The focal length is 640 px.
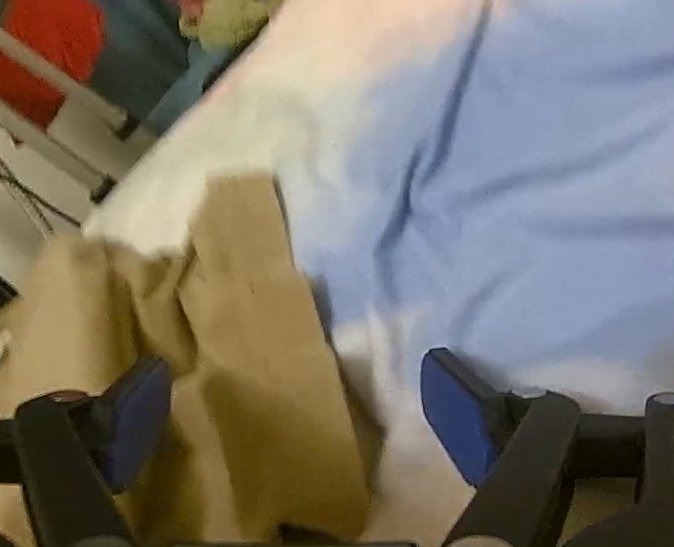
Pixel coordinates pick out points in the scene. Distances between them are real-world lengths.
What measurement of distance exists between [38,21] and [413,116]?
0.93 metres

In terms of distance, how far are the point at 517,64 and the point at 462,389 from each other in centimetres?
13.0

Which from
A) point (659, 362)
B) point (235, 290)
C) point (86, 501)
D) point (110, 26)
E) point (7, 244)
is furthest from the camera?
point (7, 244)

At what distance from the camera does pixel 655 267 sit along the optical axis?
132 millimetres

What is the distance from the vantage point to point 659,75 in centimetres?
15.4

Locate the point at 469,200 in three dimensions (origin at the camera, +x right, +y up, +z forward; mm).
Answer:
(39, 21, 185)

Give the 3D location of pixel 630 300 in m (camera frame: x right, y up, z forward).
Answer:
(0.065, -0.007, 0.133)

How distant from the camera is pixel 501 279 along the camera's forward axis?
163mm

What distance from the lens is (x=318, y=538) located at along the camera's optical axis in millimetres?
143

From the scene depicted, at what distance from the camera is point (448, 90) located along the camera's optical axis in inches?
8.48

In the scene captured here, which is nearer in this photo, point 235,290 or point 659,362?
point 659,362

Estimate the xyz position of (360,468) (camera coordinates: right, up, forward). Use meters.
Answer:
(0.006, -0.046, 0.147)

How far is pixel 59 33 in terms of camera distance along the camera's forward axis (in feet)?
3.08

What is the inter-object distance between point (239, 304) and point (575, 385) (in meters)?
0.10

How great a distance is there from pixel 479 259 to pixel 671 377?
6.7 centimetres

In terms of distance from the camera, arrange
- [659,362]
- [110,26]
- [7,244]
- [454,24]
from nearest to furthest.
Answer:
1. [659,362]
2. [454,24]
3. [110,26]
4. [7,244]

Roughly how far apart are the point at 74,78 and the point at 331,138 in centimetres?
90.8

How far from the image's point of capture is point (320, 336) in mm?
169

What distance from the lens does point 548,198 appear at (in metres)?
0.17

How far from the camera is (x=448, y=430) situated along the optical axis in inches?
4.52

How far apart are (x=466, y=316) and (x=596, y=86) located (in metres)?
0.08

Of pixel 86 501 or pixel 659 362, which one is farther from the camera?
pixel 659 362

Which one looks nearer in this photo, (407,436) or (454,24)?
(407,436)
